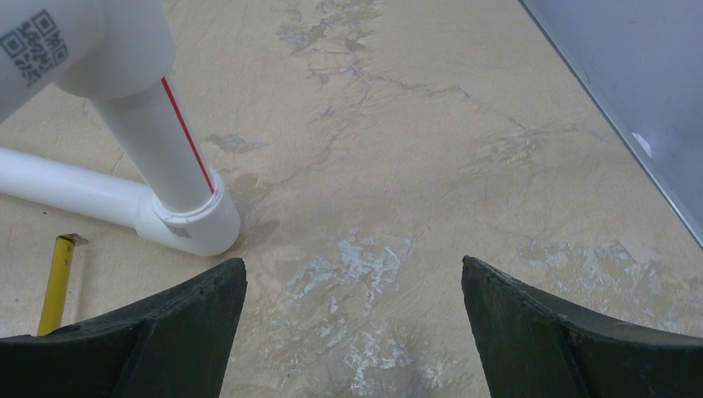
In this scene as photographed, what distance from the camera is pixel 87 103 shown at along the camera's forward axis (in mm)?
258

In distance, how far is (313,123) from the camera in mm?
262

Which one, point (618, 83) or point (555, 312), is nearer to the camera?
point (555, 312)

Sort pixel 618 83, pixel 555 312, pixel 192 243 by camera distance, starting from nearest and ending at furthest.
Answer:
pixel 555 312 < pixel 192 243 < pixel 618 83

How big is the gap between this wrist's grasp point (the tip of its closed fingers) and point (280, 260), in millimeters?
73

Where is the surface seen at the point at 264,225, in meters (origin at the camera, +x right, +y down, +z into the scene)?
(-0.057, 0.013, 0.218)

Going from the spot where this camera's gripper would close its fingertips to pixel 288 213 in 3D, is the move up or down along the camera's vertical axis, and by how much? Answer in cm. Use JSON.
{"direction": "up", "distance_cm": 2.0}

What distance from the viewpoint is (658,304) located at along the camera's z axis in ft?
0.683

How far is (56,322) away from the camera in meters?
0.170

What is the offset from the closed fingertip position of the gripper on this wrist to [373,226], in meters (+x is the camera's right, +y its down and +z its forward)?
(0.011, -0.012, 0.074)

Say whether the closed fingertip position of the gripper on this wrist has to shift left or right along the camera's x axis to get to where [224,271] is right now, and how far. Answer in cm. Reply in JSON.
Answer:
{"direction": "left", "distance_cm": 4.4}

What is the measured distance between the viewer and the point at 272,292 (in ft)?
0.647

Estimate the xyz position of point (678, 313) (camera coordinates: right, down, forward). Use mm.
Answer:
(186, 63, 206)

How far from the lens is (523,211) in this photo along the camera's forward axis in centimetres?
23.5

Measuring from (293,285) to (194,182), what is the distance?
0.267 ft

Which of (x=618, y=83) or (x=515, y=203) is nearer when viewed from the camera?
(x=515, y=203)

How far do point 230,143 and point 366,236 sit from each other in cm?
11.6

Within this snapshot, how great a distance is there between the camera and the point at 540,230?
229 millimetres

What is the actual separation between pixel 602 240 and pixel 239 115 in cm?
26.0

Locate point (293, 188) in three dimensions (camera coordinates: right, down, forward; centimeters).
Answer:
(-4.2, -1.0, 23.3)

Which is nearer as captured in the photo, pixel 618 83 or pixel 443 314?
pixel 443 314

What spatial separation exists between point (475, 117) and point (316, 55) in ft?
0.461

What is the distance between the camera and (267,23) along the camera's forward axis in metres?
0.321

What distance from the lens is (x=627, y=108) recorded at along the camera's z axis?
320 millimetres

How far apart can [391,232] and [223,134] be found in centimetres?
13.6

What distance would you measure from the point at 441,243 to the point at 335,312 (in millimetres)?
76

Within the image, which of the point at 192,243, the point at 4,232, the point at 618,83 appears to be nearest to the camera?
the point at 192,243
